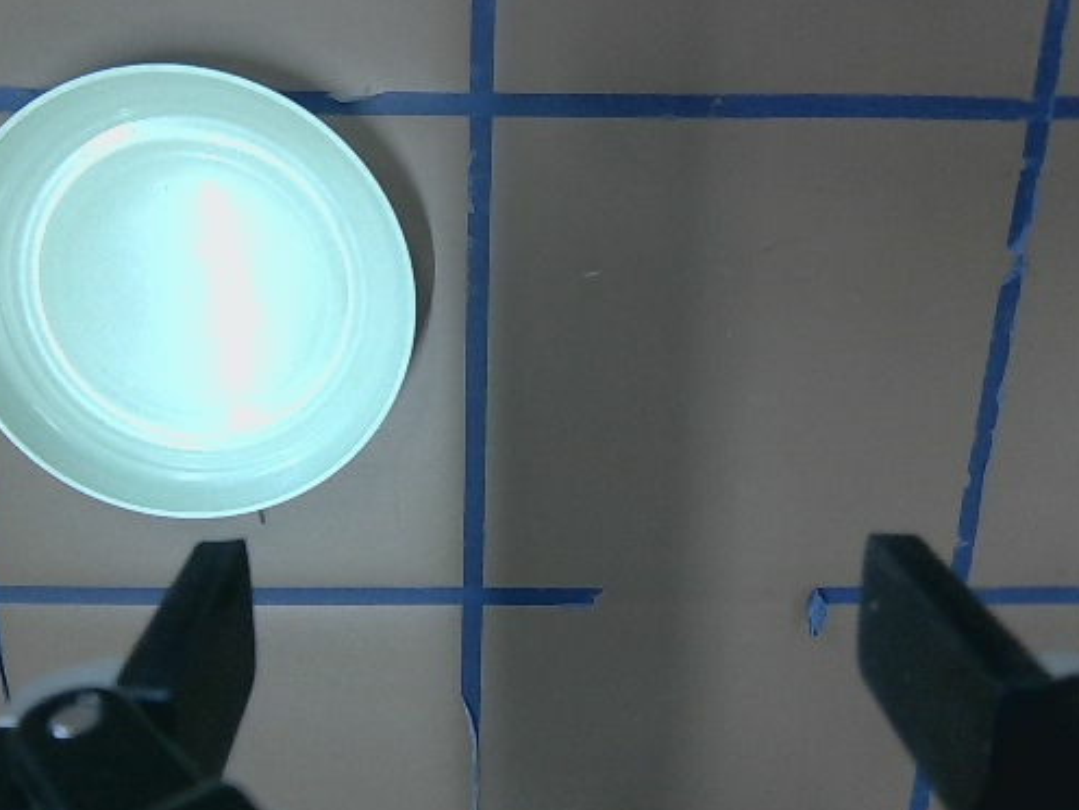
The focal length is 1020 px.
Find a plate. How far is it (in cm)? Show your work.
Location: (181, 286)
Endpoints: (178, 66), (178, 514)
Span in the image = 514 - 66 = 448 px
Physical span ≈ 19.7 cm
Distance = focal length * physical span / span in the image = 1020 * 19.7 / 448 = 44.9 cm
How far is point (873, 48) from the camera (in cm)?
42.6
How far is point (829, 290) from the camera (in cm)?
45.6
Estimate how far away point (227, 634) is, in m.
0.131
